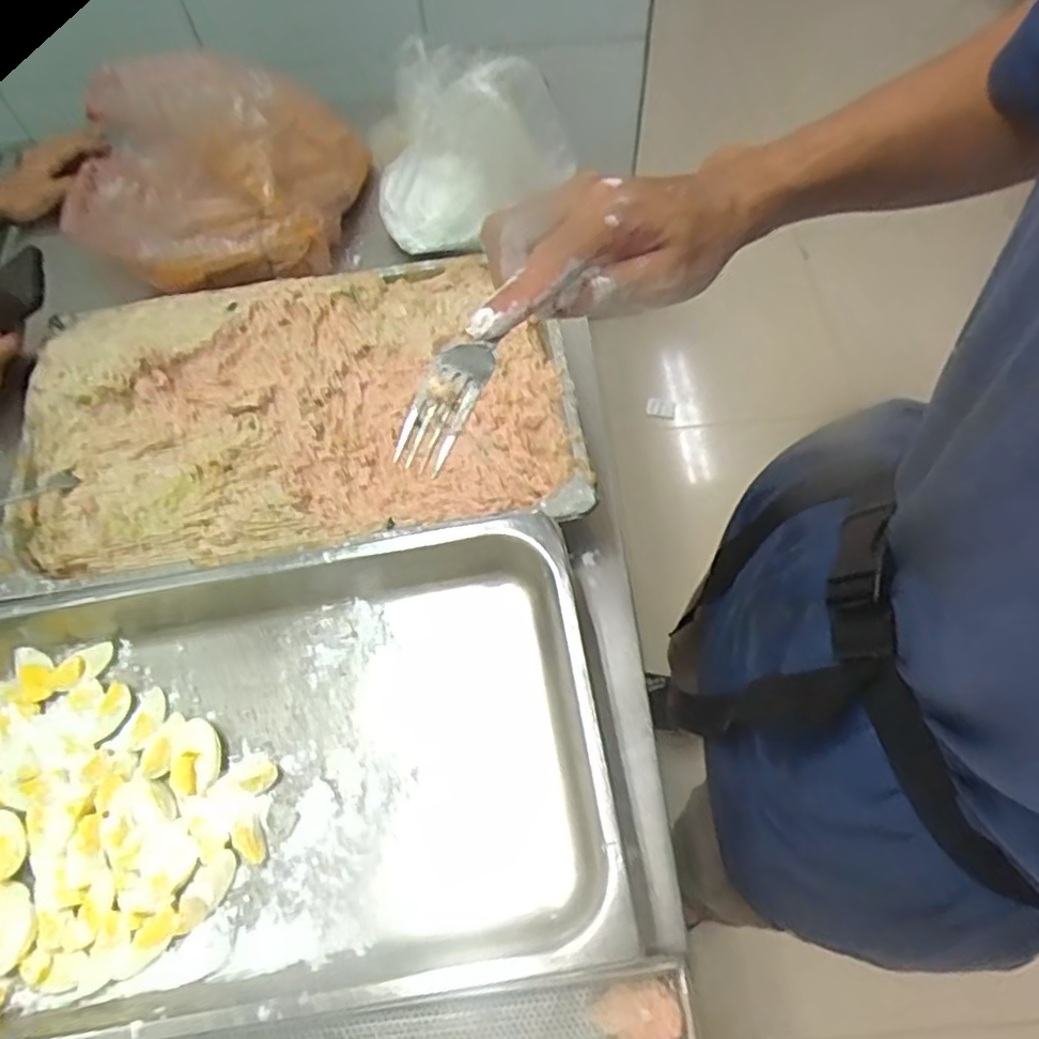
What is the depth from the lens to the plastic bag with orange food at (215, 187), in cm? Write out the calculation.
Opposite edges: (76, 171), (369, 171)
Real span across the line of sight ~ 33.6 cm
Span in the image = 369 - 76 = 293 px
Focal length ~ 710 px
Distance from the camera = focal length * real span / span in the image = 710 * 33.6 / 293 = 81.4 cm
